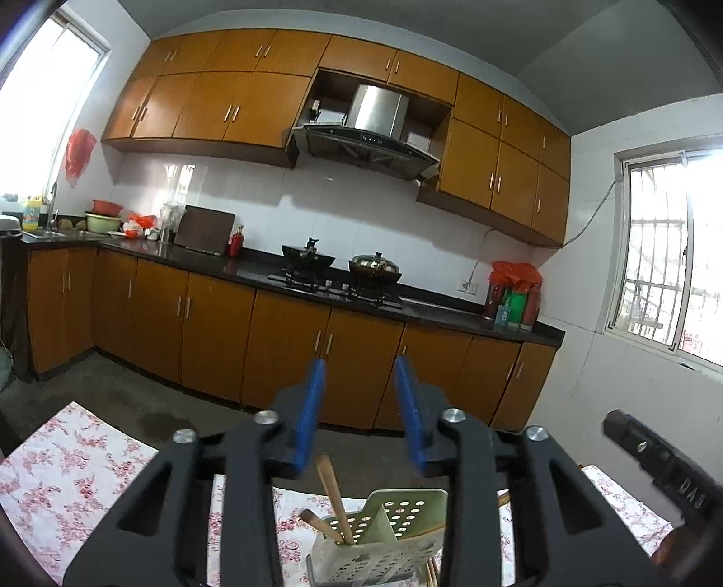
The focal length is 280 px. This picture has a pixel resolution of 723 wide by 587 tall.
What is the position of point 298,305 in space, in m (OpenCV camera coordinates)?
(-0.302, 0.056, 1.322)

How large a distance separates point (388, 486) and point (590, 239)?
1966 mm

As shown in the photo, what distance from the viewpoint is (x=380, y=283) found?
1594 mm

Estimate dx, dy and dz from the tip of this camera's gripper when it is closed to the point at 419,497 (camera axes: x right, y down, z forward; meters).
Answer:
(0.063, 0.182, 0.102)

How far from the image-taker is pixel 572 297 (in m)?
1.532

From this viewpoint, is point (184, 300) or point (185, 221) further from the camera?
point (185, 221)

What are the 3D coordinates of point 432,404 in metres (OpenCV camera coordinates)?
(0.023, 0.036, 0.082)

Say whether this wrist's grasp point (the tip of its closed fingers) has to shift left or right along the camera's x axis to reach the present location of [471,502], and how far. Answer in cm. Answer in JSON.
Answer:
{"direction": "right", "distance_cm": 2.4}

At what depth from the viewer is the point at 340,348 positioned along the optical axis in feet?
4.520

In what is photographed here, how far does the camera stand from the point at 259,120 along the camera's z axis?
4.372 ft

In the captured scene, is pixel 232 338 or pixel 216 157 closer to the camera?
pixel 232 338

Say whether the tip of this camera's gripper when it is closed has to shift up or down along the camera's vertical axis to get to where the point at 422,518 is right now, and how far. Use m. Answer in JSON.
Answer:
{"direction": "down", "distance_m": 0.220}

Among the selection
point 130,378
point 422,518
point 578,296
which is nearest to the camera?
point 422,518

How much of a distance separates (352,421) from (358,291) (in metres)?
0.735

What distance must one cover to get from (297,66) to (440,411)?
76.93 inches

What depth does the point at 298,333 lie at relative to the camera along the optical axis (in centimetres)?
134.2

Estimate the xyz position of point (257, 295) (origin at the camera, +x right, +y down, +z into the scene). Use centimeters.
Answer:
(-50.1, 1.1, 129.0)

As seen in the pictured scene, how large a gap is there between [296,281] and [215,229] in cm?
77.8

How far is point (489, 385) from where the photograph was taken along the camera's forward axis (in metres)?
1.525

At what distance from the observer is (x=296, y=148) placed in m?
1.589

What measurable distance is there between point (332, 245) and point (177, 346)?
1178 mm

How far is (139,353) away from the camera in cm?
124.3

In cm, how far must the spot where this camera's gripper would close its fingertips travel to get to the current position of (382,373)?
135.7

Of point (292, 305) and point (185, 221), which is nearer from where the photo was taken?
point (292, 305)

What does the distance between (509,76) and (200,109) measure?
7.453ft

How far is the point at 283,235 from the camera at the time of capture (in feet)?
5.952

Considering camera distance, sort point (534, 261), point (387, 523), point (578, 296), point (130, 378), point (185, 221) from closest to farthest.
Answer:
point (387, 523) → point (130, 378) → point (578, 296) → point (185, 221) → point (534, 261)
